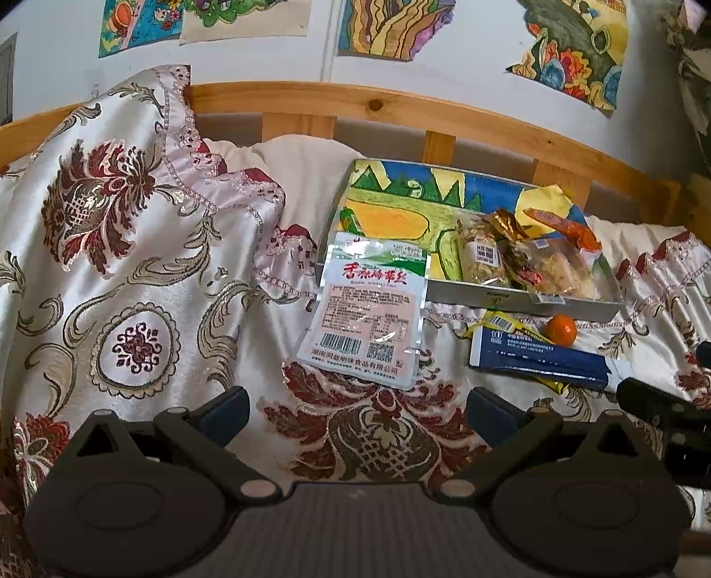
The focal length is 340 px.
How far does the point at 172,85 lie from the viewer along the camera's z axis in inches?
15.45

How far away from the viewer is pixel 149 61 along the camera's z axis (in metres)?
0.47

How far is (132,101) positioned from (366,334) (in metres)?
0.40

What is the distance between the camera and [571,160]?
0.45 metres

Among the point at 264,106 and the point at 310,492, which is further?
the point at 264,106

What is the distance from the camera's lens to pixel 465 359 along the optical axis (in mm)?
273

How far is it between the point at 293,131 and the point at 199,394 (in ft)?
1.42

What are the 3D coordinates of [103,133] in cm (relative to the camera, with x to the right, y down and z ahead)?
(-29.2, -18.6, 28.3)

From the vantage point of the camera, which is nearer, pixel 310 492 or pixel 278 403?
pixel 310 492

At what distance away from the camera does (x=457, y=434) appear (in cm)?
21.5

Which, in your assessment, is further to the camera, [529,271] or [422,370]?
[529,271]

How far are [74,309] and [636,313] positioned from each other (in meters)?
0.57

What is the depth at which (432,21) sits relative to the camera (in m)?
0.42

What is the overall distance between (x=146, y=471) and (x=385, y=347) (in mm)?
228

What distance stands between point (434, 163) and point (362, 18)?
0.931ft

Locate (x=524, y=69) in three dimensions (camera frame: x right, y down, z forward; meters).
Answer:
(0.286, -0.383, 0.441)

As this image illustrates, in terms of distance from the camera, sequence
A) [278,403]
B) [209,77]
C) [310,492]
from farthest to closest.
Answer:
[209,77]
[278,403]
[310,492]

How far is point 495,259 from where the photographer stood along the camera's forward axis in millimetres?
336

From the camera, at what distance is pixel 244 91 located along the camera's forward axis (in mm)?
458

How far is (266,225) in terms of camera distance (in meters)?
0.35

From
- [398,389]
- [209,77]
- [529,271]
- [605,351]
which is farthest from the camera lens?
[209,77]

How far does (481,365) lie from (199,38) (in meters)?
0.69

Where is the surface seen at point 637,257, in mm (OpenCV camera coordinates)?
(407, -53, 365)
